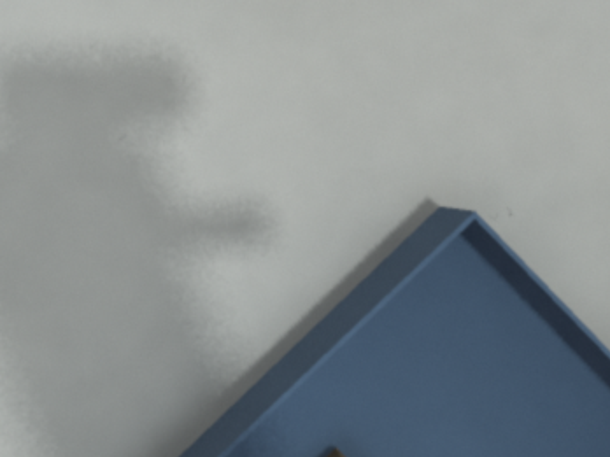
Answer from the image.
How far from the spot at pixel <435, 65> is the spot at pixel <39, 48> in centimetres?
17.3 cm
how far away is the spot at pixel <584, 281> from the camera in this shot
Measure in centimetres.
41.0 cm
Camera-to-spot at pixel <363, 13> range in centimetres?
39.6 cm
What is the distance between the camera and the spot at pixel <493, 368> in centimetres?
40.6 cm
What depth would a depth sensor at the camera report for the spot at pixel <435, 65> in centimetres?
40.0 cm
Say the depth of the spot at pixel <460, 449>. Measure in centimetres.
40.7 cm
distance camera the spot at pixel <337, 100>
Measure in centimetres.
39.7 cm
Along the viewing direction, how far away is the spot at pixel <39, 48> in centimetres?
38.6 cm
